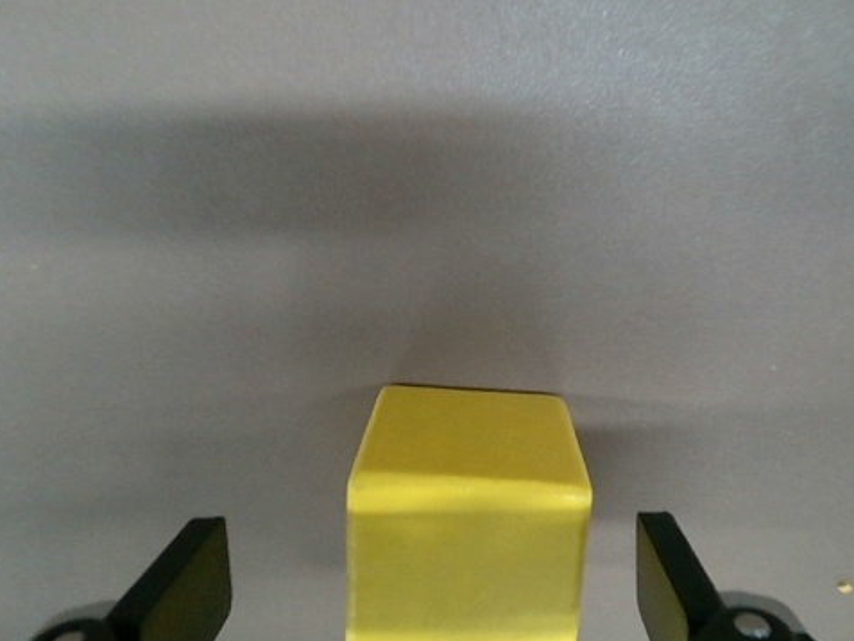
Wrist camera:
As shown by the wrist cam, the gripper reaches the small bright yellow cube at (468, 487) in aim by moving up.
